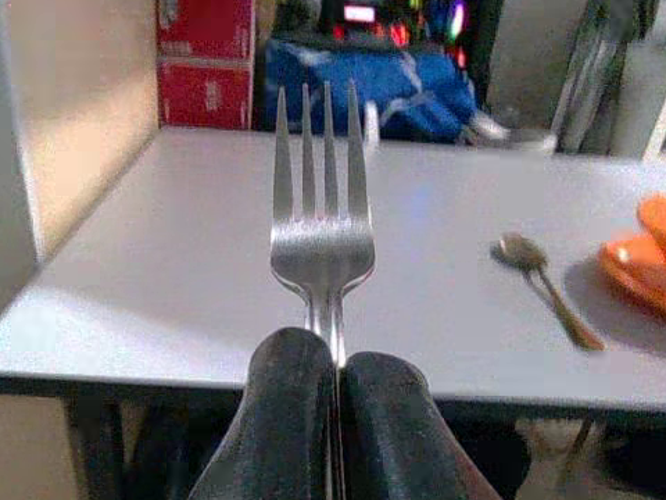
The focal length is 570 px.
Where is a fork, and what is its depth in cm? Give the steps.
Position in the image: (322, 249)
Edge pixels: (272, 225), (371, 225)
Size in the image = 371 − 272 = 99 px
Actual size ≈ 2.3 cm
Distance from the camera = focal length × actual size / size in the image = 570 × 2.3 / 99 = 13.2 cm
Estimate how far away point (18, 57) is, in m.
0.37
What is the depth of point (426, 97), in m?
0.90
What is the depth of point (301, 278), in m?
0.12
